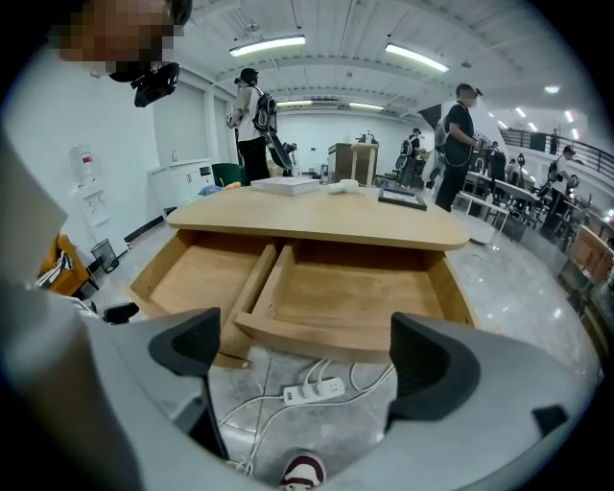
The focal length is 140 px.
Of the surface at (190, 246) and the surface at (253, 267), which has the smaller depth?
The surface at (253, 267)
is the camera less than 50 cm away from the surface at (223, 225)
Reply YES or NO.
YES
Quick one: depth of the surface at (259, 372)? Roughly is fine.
37 cm
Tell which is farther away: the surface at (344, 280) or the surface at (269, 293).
The surface at (344, 280)
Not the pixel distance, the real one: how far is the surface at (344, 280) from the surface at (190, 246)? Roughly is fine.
48 cm
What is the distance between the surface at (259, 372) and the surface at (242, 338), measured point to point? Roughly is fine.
35 cm
